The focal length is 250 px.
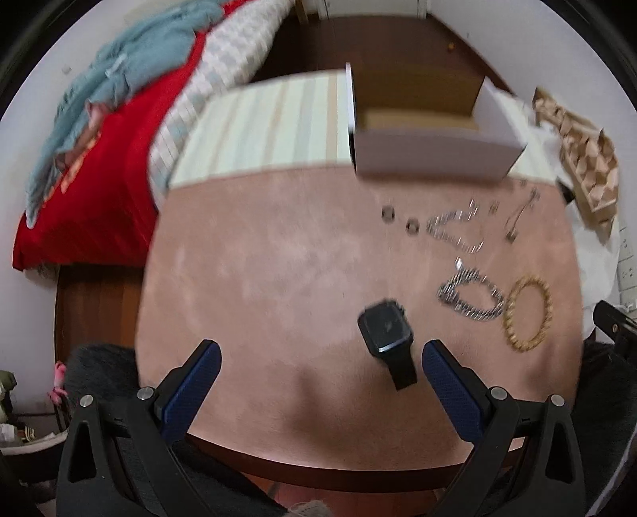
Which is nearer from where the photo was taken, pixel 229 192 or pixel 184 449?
pixel 184 449

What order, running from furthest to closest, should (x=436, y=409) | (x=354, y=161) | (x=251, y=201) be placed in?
(x=251, y=201), (x=354, y=161), (x=436, y=409)

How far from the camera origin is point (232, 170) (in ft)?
0.919

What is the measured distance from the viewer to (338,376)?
0.203 metres

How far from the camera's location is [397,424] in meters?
0.182

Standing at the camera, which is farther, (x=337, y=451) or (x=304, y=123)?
(x=304, y=123)

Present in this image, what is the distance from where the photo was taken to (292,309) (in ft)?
0.737

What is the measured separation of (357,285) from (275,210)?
0.118 m

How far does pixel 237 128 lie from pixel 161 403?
14.04 inches

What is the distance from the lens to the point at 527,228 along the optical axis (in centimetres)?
20.0

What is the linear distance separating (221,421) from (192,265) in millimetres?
178

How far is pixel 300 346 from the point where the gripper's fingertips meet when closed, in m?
0.093

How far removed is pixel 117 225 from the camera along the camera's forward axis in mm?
361

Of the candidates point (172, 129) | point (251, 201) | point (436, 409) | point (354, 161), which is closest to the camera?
point (436, 409)

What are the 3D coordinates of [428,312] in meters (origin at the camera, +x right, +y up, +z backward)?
(0.097, -0.038, -0.203)

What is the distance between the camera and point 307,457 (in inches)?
7.28

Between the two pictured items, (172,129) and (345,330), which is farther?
(172,129)

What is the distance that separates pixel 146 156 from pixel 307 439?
427mm

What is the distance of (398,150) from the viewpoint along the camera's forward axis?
199 millimetres

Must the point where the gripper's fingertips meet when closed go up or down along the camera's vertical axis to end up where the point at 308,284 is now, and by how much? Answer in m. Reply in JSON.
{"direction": "up", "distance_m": 0.022}

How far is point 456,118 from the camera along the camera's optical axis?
24.5 centimetres

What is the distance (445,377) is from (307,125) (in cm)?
31.2

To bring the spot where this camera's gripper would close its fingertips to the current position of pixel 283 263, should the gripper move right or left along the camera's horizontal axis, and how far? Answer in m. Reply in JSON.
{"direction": "left", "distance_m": 0.036}

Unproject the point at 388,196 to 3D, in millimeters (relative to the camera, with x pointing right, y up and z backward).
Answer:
(70, 76, -236)

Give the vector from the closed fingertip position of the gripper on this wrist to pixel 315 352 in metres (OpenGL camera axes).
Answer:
(-0.004, -0.039, -0.081)

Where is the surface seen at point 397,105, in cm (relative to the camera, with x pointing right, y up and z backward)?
(10.1, 21.5, -25.5)

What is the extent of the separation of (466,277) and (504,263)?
0.051 metres
